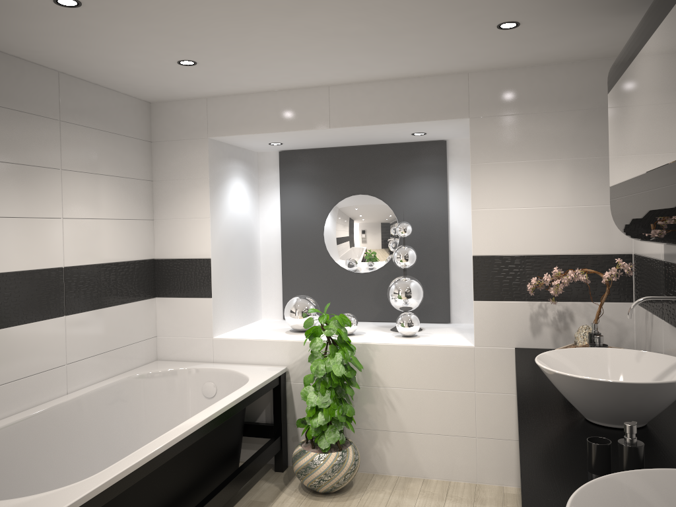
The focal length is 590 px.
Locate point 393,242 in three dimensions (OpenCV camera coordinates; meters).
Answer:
(0.43, 0.06, 4.54)

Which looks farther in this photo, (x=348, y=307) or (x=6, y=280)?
(x=348, y=307)

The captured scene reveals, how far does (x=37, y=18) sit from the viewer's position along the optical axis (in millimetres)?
2541

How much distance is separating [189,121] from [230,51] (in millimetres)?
1176

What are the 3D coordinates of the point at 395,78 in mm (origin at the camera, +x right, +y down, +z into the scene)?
(362, -984, 3705)

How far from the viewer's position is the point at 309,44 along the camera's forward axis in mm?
2981

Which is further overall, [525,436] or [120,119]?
[120,119]

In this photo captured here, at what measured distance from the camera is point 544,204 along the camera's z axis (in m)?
3.46

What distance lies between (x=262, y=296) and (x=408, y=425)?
175cm

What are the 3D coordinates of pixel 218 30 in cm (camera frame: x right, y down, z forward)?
(-56, -95, 274)

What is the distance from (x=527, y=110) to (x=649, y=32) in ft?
5.63

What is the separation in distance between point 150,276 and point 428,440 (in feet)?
7.23

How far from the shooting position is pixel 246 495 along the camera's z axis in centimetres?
352

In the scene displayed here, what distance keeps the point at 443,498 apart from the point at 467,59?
2537 millimetres

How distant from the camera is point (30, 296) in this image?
10.2 ft

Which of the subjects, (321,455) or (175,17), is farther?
(321,455)

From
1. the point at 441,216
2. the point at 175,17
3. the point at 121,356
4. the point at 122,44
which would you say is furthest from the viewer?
the point at 441,216

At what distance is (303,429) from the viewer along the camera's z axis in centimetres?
391

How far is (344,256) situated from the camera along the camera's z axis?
4.63 metres

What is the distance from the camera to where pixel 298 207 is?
4.77 metres

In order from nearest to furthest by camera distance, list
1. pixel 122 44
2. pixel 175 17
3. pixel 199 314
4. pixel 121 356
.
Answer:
pixel 175 17
pixel 122 44
pixel 121 356
pixel 199 314

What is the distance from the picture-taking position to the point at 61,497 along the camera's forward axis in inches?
79.9

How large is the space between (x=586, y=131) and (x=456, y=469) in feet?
7.17
